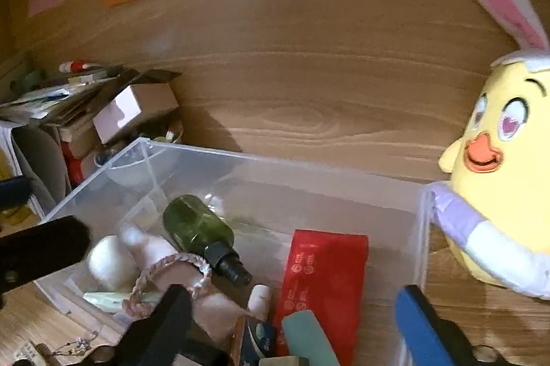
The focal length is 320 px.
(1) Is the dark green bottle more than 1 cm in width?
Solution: Yes.
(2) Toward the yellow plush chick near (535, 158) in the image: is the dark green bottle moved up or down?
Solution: Up.
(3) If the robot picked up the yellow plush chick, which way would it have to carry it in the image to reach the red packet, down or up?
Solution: Down.
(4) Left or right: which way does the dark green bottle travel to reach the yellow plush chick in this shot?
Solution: Right.
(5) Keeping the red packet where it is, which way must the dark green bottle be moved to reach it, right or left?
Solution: Right.
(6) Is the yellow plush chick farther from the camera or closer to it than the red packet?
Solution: Closer.
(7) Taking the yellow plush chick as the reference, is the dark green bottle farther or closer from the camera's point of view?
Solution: Farther.
